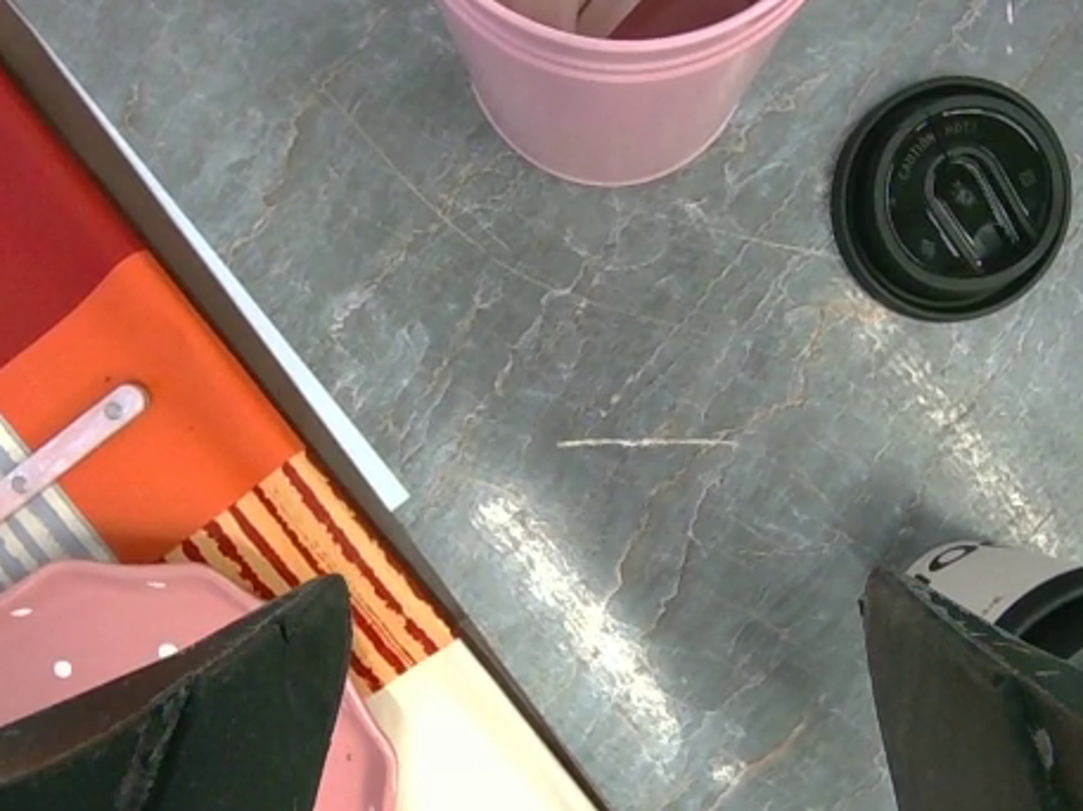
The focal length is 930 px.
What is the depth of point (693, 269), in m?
0.353
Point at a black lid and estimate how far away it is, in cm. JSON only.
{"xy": [951, 181], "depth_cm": 33.4}
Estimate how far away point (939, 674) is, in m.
0.114
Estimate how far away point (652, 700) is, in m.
0.374
